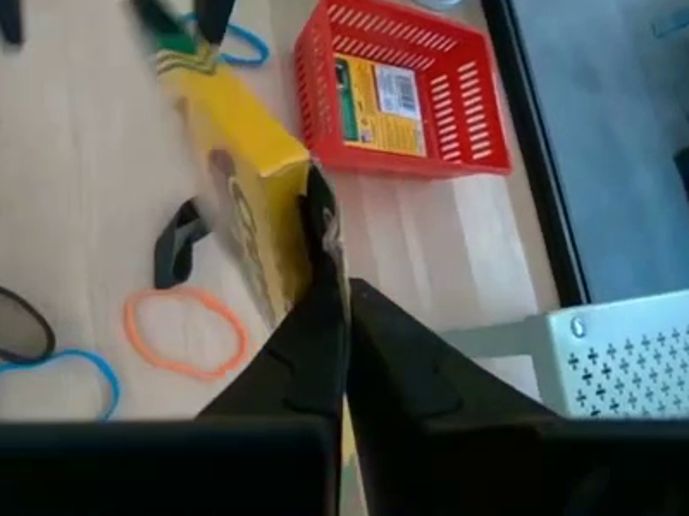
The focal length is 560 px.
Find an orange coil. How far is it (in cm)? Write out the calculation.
Location: (181, 291)
Endpoints: (124, 311), (246, 348)
Span in pixels = sqrt((246 - 124)^2 + (348 - 311)^2) = 127 px
True span ≈ 7.1 cm
Distance = focal length * true span / span in pixels = 560 * 7.1 / 127 = 31.3 cm
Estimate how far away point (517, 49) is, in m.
0.504
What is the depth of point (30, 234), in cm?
27.3
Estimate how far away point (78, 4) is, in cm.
31.6
